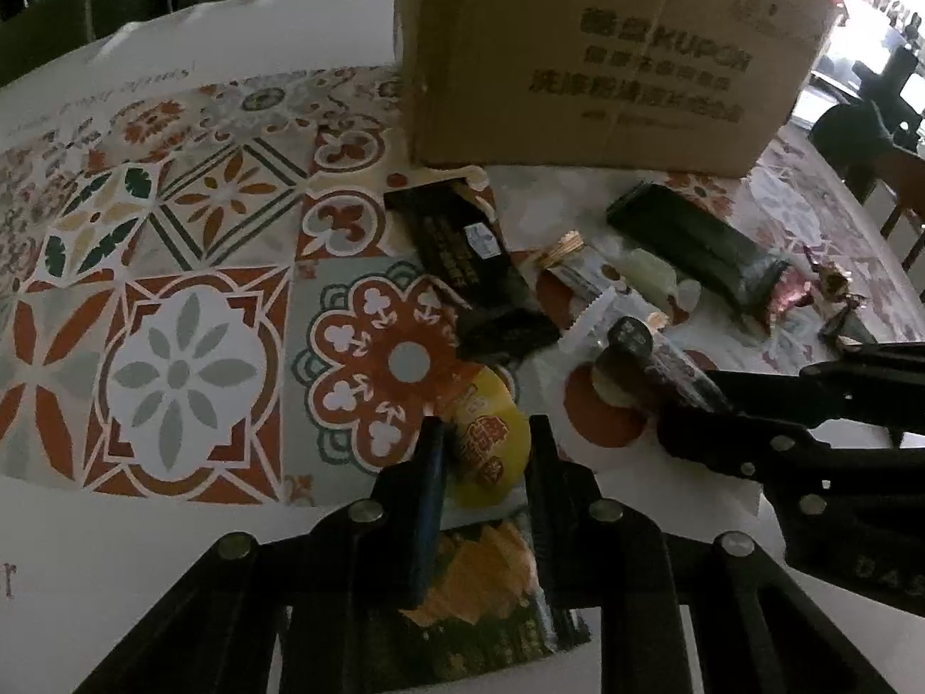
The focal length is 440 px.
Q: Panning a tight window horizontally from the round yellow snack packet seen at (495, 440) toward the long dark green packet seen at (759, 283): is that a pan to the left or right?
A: Right
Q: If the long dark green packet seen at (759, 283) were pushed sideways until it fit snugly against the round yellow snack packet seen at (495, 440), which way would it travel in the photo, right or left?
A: Left
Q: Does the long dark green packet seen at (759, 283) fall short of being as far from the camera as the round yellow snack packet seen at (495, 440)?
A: No
